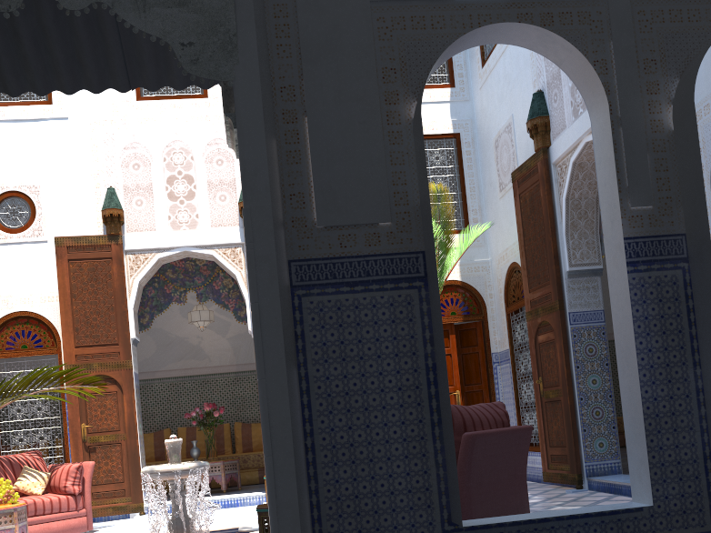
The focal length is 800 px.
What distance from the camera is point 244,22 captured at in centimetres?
257

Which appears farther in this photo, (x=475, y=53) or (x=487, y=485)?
(x=475, y=53)

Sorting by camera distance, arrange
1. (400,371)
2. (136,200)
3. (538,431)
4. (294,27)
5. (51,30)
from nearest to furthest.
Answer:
(400,371)
(294,27)
(51,30)
(538,431)
(136,200)

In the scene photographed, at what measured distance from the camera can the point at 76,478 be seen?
585 cm

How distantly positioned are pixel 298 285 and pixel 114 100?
548cm

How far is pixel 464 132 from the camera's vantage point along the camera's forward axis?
7903 mm

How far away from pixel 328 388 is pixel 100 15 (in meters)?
1.76

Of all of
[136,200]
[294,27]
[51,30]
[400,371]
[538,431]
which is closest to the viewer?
[400,371]

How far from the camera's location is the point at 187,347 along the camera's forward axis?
372 inches

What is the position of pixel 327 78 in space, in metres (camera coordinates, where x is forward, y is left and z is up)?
(2.87, 0.10, 0.63)

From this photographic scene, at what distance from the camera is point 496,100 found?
23.9ft

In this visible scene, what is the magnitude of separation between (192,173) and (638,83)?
5.16 metres

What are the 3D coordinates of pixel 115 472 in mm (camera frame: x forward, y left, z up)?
(6796, 2102, -1794)

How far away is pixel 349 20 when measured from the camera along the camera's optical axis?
9.58 ft

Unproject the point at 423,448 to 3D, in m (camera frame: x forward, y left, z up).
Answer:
(2.64, -0.23, -0.61)

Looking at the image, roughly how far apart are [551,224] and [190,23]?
12.8 ft

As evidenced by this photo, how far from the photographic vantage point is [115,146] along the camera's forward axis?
748 cm

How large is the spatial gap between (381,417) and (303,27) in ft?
4.47

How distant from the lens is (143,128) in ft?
24.7

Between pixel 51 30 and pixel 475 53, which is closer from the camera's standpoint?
pixel 51 30

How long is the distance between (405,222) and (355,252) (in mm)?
208

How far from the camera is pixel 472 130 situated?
26.0 ft

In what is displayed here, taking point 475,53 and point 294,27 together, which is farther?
point 475,53
